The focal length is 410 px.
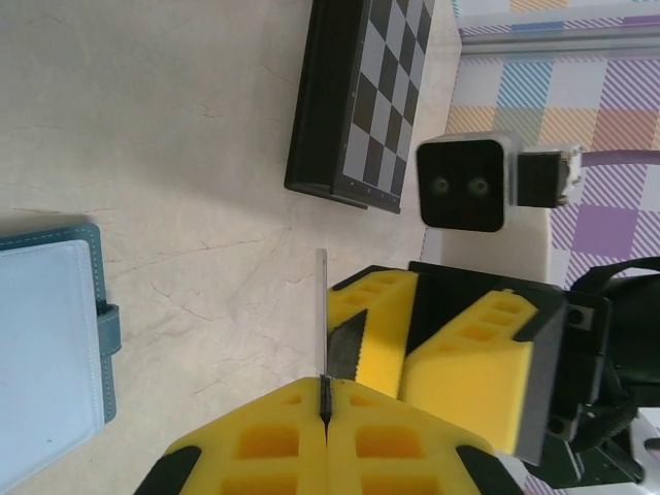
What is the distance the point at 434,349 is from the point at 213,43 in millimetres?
208

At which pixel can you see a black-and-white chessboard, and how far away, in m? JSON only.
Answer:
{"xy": [361, 103], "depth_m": 0.322}

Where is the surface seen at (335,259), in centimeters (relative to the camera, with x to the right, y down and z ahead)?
(1.2, 1.1, 43.1)

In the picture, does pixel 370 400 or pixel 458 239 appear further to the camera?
pixel 458 239

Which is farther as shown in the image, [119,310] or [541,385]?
[119,310]

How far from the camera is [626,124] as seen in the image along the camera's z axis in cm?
70.3

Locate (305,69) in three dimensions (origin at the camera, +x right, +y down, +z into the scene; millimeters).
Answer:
(-14, -139, 312)

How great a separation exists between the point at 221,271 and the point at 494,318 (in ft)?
0.610

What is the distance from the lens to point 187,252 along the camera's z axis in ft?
0.790

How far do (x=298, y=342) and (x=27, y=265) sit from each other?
0.266 m

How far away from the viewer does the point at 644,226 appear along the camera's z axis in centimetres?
67.8

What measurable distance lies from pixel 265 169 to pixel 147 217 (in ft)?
0.343

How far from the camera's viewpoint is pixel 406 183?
0.609 meters

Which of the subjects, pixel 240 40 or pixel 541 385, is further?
pixel 240 40

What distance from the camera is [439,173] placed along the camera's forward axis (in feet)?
0.606

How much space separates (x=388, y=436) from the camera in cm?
7.0

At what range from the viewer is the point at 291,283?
35.8 cm

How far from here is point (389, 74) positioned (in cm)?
36.6

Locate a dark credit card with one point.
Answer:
(322,310)
